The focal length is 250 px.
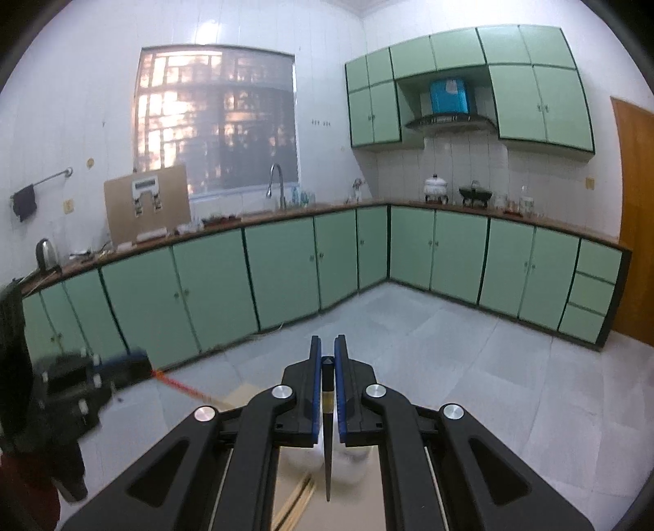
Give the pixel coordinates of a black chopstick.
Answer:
(328, 454)

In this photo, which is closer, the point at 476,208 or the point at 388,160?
the point at 476,208

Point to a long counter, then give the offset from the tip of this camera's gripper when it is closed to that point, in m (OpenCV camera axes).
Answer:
(286,215), offset (-0.256, -0.434, 1.409)

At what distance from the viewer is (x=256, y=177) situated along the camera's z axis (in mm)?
1876

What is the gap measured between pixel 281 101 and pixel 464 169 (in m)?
1.80

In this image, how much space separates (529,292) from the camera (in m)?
1.36

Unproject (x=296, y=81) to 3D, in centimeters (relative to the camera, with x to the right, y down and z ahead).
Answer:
(-28.5, -182.8, 179.7)

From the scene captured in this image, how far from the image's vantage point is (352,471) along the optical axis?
0.957ft

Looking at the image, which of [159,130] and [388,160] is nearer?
[159,130]

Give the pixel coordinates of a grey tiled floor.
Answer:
(491, 368)

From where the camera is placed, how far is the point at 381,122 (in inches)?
79.38

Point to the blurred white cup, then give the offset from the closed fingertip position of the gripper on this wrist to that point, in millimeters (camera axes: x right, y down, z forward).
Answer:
(354, 466), offset (36, 225, 146)

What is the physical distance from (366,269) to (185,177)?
159.7 centimetres

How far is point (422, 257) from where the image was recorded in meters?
2.08

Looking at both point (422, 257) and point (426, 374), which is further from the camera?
point (422, 257)

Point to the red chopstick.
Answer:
(184, 388)

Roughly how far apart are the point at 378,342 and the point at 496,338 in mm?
847

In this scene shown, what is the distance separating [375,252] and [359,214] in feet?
1.36

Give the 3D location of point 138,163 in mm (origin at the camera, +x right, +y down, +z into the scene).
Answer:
(-1312, -793, 1238)

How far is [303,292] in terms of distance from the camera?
1.75 metres

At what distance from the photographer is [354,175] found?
2.54 meters

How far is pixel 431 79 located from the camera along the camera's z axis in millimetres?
1566
